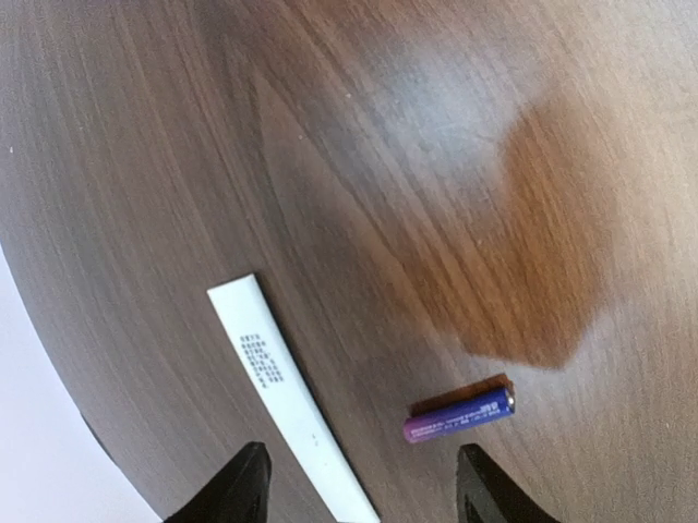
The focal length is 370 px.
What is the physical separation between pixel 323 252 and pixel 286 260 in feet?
0.06

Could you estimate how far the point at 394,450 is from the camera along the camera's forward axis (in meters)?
0.15

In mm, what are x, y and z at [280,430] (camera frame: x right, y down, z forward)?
(-38, 78, 167)

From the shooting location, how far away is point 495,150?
0.317 ft

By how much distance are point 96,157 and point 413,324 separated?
7.56 inches

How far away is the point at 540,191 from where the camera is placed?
9.5 cm

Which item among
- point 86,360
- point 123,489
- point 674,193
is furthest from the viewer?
point 123,489

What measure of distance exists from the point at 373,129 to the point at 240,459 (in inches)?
3.98

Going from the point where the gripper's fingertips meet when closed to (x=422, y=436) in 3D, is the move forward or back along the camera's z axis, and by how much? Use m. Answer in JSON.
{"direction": "forward", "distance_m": 0.035}

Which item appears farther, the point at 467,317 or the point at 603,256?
the point at 467,317

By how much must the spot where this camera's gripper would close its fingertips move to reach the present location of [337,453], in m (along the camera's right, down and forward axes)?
(-0.011, 0.033, 0.067)

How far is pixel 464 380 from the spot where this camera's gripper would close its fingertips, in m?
0.05

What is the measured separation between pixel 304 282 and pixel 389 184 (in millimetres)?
50

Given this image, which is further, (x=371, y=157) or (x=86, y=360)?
(x=86, y=360)

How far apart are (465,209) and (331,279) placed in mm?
54

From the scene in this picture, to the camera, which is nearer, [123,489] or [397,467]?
[397,467]

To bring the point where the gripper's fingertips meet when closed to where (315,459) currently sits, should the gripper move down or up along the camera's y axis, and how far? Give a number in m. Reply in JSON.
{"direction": "down", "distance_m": 0.040}

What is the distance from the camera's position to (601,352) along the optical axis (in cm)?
10.2

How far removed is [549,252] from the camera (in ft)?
0.33

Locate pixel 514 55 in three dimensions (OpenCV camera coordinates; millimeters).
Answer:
(44, -61, 85)

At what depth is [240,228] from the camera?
14.0 centimetres

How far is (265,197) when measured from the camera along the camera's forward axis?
0.13m

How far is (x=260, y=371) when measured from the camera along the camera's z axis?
15.6cm

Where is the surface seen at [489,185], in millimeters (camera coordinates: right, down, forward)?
(38, -25, 101)

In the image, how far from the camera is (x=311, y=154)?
0.389ft

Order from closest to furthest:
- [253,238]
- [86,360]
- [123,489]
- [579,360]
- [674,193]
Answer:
[674,193], [579,360], [253,238], [86,360], [123,489]

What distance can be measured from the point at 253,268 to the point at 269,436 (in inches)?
3.80
